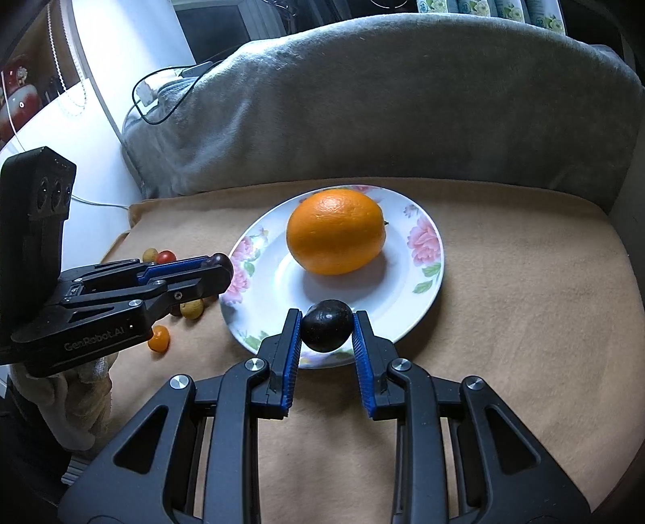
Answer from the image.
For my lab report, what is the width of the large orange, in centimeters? 7.1cm
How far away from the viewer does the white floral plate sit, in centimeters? 17.2cm
